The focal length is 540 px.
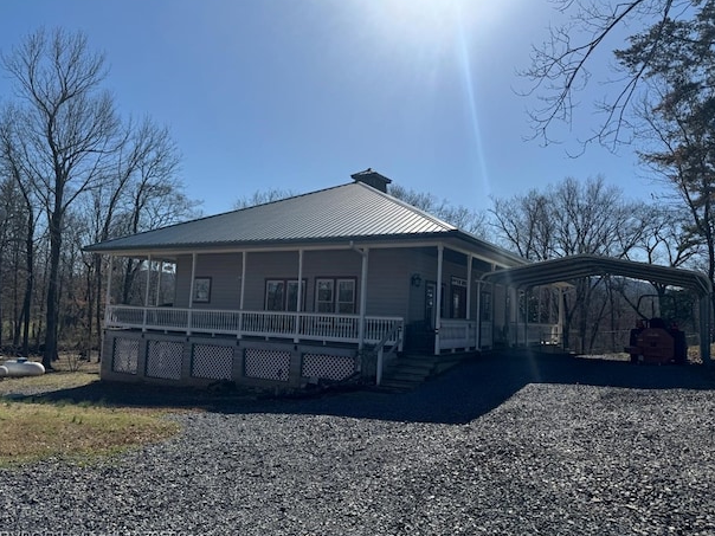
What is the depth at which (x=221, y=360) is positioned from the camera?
1733 cm

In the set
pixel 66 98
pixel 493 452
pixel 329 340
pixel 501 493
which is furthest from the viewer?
pixel 66 98

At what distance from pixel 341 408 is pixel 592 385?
5.87 meters

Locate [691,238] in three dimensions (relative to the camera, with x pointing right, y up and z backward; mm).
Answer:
(20062, 1776, -32650)

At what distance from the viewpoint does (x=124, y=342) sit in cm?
1977

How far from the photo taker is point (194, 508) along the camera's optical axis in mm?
5049

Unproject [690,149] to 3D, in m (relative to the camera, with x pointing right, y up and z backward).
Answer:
(10.68, 3.80, -17.46)

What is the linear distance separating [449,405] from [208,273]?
12.3 metres

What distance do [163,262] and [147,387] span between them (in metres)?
6.80

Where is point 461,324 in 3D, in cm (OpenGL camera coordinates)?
(308, -169, -1617)

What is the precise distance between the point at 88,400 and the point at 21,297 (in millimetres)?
27010

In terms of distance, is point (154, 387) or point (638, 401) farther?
point (154, 387)

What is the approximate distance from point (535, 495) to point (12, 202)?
34.0 m

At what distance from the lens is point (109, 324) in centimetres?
1992

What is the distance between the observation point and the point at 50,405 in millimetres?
13049

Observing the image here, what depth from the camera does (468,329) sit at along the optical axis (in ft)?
54.5

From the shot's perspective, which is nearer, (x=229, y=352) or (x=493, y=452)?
(x=493, y=452)

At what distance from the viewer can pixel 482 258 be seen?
18.0 meters

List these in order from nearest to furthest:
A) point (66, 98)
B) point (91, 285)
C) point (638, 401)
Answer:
point (638, 401) < point (66, 98) < point (91, 285)

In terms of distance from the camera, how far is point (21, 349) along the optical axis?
110 feet

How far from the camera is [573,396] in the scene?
35.6 ft

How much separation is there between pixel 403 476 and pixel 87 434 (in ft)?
16.5

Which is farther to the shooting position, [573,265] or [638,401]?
[573,265]
